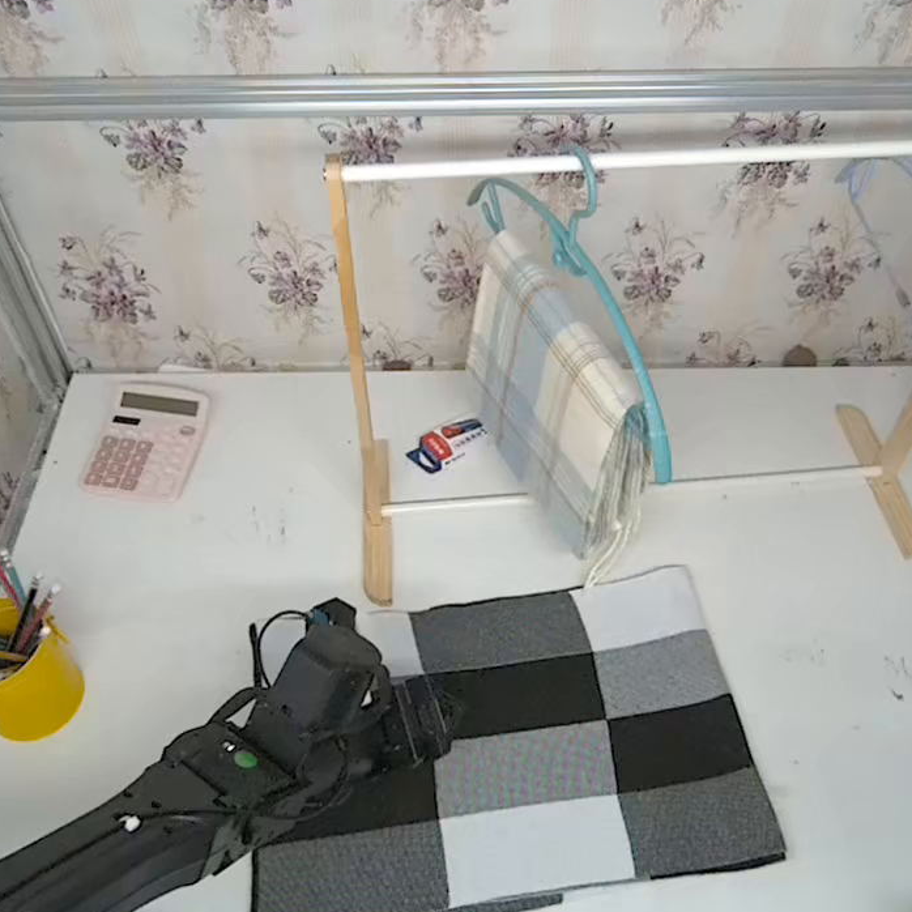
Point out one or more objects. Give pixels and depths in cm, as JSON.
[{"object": "pink calculator", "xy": [148, 446], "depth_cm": 113.1}]
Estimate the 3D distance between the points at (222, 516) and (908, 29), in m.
0.887
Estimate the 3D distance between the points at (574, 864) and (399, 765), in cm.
20.4
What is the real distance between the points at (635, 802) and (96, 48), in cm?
89.8
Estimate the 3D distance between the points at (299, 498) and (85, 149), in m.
0.447
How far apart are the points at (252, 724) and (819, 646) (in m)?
0.597
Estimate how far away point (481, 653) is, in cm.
96.9
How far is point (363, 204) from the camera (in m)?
1.105
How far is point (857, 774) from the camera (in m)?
0.915
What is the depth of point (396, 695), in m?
0.758
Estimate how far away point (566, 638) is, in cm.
98.3
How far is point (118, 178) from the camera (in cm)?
107.1
